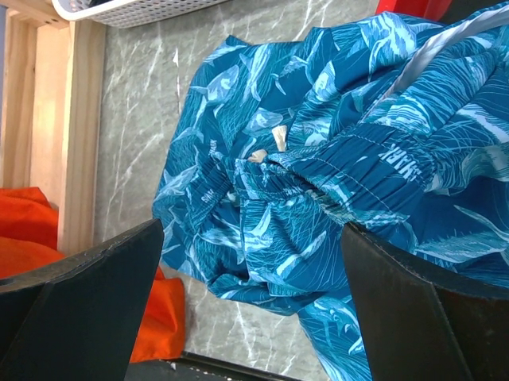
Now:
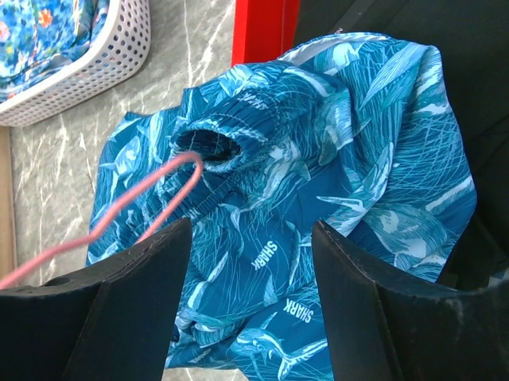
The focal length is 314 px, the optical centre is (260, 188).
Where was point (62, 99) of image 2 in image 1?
[166, 7]
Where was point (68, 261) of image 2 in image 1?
[144, 172]
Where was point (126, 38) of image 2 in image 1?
out of view
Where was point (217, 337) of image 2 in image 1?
[290, 293]
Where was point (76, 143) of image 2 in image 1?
[170, 57]
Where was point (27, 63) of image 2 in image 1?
out of view
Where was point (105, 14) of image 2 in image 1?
out of view
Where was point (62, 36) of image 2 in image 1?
out of view
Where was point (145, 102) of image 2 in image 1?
[251, 29]
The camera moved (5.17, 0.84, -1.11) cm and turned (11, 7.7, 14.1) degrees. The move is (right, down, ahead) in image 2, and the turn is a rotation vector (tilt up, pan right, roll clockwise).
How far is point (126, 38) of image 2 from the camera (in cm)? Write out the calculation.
Match in image 1: out of view, so can't triangulate
Depth ≈ 36.4 cm
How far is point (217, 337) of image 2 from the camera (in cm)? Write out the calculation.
Match in image 1: (290, 293)
Lens distortion: small
Corrected for the turn = (290, 293) rotated by (-11, -7.7, -14.1) degrees = (283, 357)
Shift in x = 283 - 217 = 66 px
Pixels from centre = 283 - 260 = 23 px
Depth = (focal length · move right - pixels from centre · move ahead) / shift = (314 · 5.17 - 23 · (-1.11)) / 66 = (1623.38 - (-25.53)) / 66 = 1648.91 / 66 = 25.0 cm
